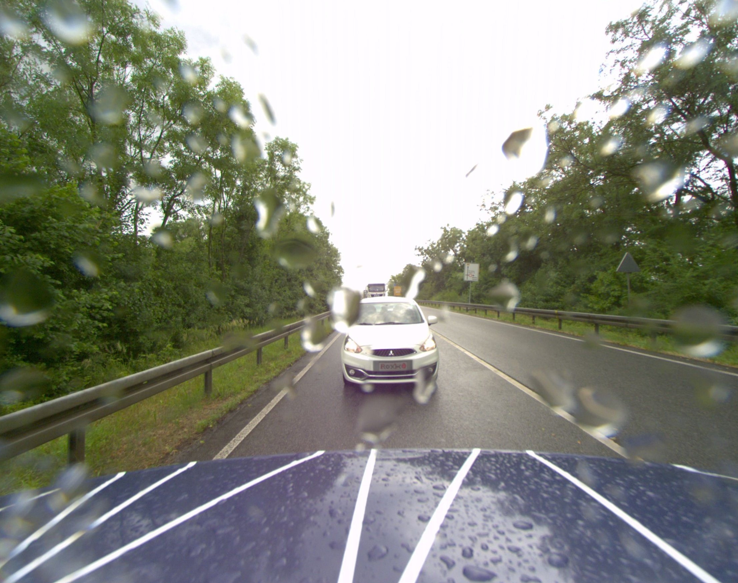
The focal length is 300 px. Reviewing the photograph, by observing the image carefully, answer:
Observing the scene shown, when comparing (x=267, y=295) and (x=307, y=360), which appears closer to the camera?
(x=307, y=360)

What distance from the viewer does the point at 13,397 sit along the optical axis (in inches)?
183

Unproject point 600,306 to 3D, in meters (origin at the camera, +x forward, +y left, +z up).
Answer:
(12.22, -9.51, -0.63)

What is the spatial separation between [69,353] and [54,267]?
5.62ft

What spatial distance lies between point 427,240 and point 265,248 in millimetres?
35611

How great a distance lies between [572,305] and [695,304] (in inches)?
247

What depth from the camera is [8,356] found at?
193 inches

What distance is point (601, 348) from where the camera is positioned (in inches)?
328

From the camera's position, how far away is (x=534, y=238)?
1998cm

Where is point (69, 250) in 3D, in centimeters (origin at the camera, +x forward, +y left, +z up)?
(579, 558, 76)

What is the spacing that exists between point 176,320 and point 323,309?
19.2 meters

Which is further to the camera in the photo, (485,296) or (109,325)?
(485,296)

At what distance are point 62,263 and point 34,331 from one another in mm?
1320

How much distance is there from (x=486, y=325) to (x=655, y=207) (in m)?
8.19

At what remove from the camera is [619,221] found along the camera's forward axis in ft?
51.2

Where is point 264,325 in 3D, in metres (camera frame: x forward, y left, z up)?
(15.33, 5.27, -1.75)

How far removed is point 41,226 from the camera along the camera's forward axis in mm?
5385

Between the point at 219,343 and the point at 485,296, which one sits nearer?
the point at 219,343

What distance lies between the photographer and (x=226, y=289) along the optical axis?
1261cm

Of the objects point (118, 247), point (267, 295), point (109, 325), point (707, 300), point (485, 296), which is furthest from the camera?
point (485, 296)

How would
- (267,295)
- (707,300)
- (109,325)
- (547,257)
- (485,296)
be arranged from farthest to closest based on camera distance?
(485,296) > (547,257) > (267,295) > (707,300) > (109,325)

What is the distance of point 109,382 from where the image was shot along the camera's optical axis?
5.95m

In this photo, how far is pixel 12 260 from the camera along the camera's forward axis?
5.16 meters
